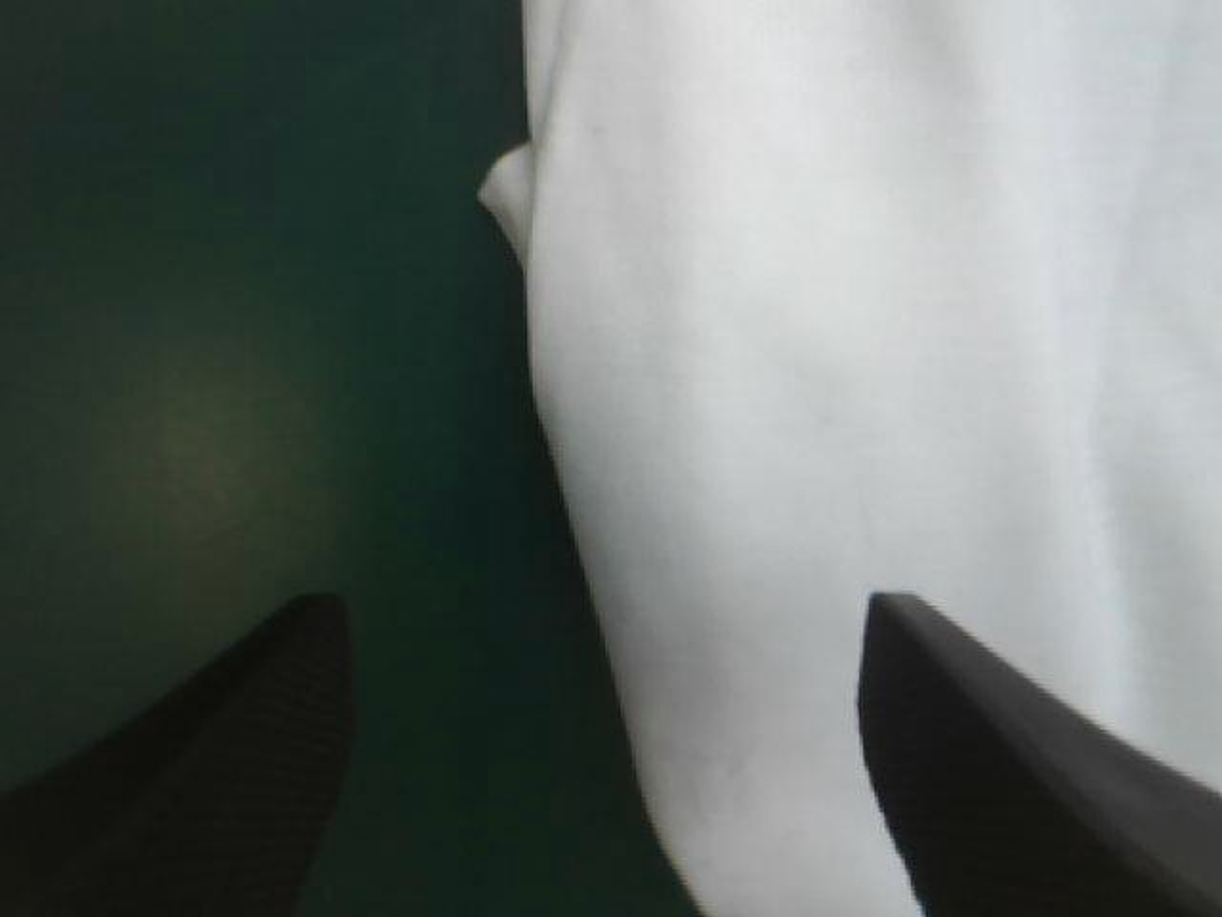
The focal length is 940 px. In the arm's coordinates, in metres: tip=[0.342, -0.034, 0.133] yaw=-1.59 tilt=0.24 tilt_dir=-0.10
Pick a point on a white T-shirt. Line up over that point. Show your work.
White T-shirt: pixel (871, 262)
Spot straight below the gripper: (605, 554)
Offset right in the picture ≈ 0.048 m
Offset up in the picture ≈ 0.051 m
Picture right, in the arm's axes = (cos(yaw), sin(yaw)) = (cos(-1.59), sin(-1.59)) = (-0.019, -1.000)
Picture up, in the arm's axes = (-sin(yaw), cos(yaw)) = (1.000, -0.019)
Move = offset right * picture right + offset up * picture up = 0.048 * (-0.019, -1.000) + 0.051 * (1.000, -0.019) = (0.050, -0.049) m
Goal = tip + move = (0.342, -0.034) + (0.050, -0.049) = (0.392, -0.083) m
Length of the move = sqrt(0.050^2 + (-0.049)^2) = 0.070 m
Lined up before moving (within 0.02 m)? 0.070 >= 0.02, so no
